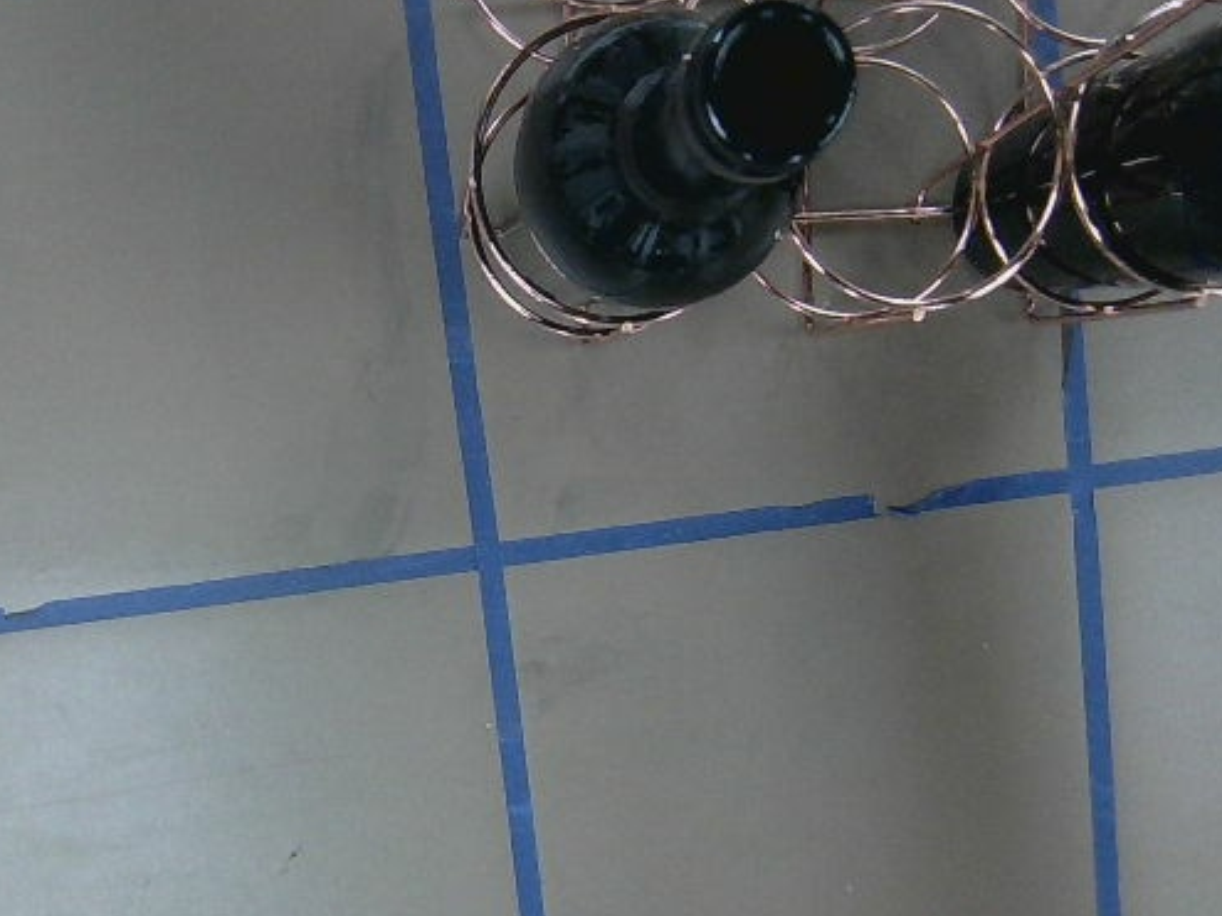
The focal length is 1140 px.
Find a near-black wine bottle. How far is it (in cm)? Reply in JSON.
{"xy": [675, 127], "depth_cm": 20.7}
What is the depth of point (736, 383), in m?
0.444
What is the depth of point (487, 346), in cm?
44.0
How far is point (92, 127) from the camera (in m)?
0.426
